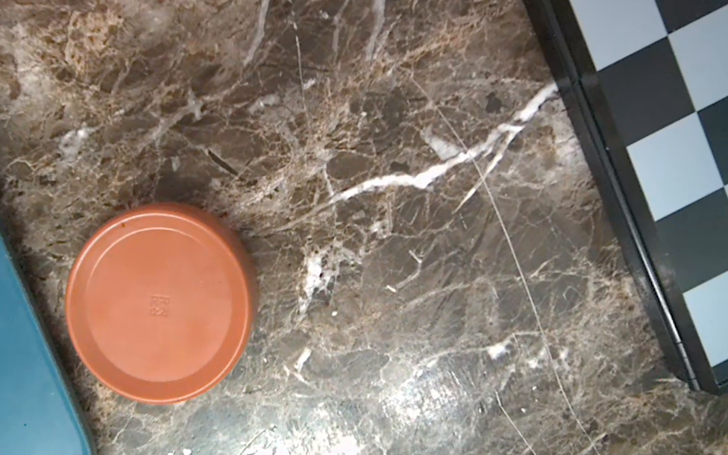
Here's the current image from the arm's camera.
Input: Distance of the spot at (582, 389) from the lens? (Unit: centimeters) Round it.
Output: 26 cm.
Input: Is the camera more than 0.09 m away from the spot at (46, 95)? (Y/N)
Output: Y.
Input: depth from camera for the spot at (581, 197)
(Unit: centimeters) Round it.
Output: 25 cm.
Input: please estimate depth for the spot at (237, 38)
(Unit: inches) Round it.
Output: 9 in.
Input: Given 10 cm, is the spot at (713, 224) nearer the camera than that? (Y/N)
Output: N.
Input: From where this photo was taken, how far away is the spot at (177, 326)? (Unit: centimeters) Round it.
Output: 21 cm.
